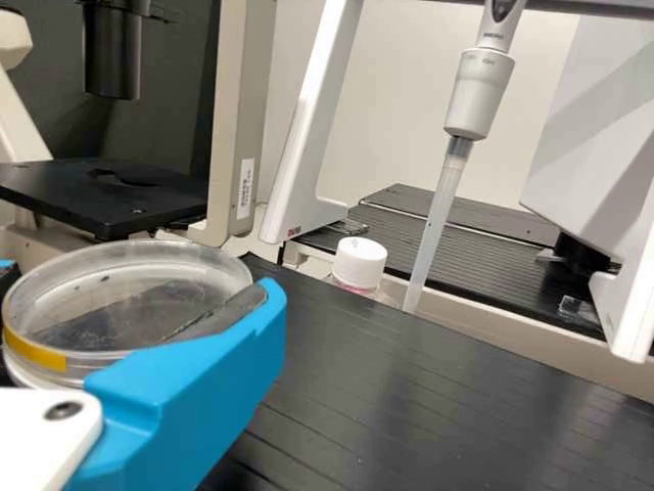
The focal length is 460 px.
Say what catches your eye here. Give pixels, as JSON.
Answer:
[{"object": "petri dish", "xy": [112, 297]}]

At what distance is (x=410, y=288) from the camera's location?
1.190ft

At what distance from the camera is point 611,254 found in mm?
349
